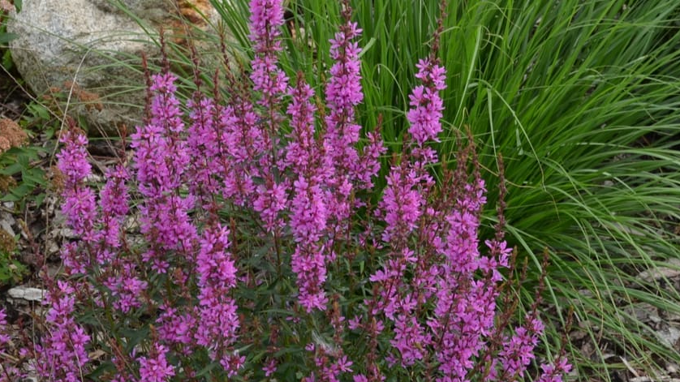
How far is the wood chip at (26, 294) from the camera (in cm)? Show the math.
Endpoints: (7, 291), (45, 295)
Physical span ~ 13.5 cm
Apparent span = sqrt((45 - 7)**2 + (295 - 291)**2) = 38 px
Focal length ~ 1050 px
Distance = focal length * physical span / apparent span = 1050 * 13.5 / 38 = 373.0 cm
